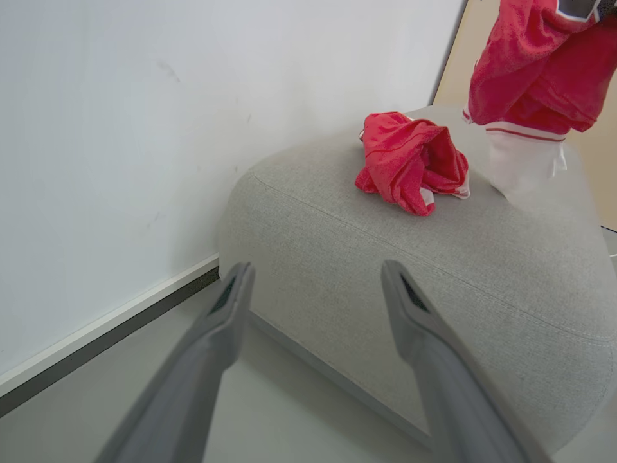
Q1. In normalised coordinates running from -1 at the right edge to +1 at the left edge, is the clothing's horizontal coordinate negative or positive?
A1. negative

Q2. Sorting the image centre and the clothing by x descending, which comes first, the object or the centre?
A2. the object

